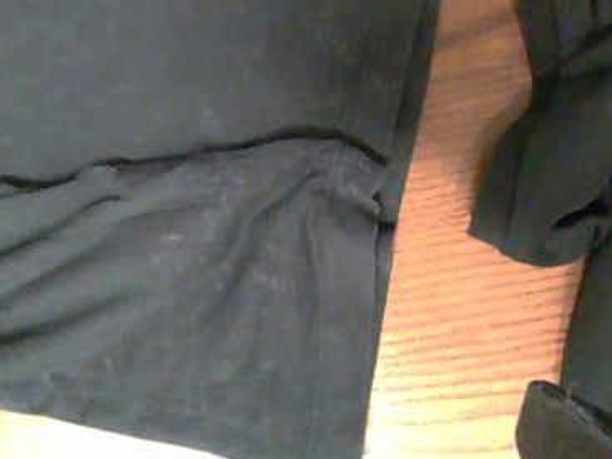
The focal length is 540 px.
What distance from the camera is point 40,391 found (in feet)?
0.828

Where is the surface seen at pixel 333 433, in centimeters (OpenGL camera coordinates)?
(1.2, -9.1, -24.2)

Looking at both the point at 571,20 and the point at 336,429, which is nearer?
the point at 571,20

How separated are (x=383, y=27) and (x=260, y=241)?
0.111 meters

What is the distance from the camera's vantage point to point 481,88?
24.3cm

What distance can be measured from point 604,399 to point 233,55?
0.696ft

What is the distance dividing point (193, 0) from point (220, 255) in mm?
122

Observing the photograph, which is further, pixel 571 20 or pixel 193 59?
pixel 193 59

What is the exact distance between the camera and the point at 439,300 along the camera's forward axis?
24.2 centimetres

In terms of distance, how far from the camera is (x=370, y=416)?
24.3 centimetres

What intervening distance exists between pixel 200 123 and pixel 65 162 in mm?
71

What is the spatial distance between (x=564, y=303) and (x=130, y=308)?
19.2cm

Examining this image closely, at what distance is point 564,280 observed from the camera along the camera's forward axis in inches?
9.38

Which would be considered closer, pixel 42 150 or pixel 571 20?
pixel 571 20

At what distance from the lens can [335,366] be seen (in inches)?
9.57

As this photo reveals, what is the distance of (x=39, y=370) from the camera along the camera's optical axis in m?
0.253

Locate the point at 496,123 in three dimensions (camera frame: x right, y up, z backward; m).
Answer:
(0.081, 0.045, -0.242)

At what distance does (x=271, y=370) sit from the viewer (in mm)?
245

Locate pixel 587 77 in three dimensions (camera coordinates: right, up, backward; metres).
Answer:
(0.105, 0.057, -0.214)

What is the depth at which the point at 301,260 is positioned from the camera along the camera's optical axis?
0.245 metres

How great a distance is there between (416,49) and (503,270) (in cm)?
10.3
